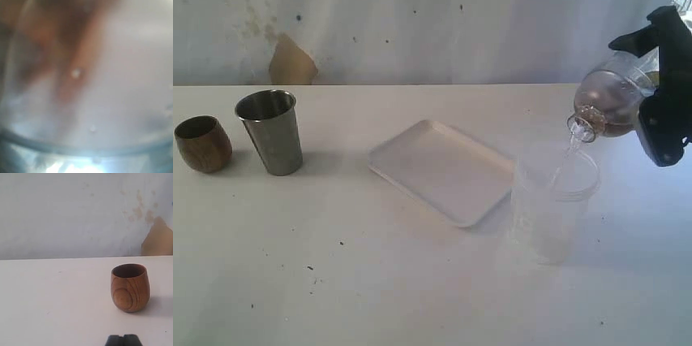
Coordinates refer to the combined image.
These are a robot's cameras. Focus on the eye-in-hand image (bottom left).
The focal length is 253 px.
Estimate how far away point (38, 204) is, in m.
0.72
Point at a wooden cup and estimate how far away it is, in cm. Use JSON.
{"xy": [129, 287], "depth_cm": 42.9}
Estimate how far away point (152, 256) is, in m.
0.73
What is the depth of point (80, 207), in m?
0.71
